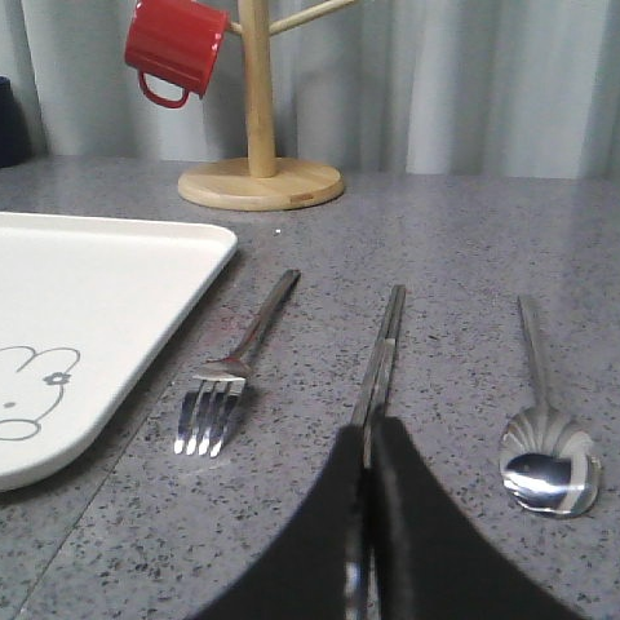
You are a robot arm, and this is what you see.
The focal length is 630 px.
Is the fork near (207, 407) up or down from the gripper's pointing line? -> Down
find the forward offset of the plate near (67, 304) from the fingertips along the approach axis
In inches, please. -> 9 inches
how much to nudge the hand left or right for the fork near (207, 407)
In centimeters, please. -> Left by 7 centimeters
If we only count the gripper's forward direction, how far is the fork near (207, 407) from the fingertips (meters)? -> 0.14 meters
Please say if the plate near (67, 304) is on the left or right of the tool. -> Left
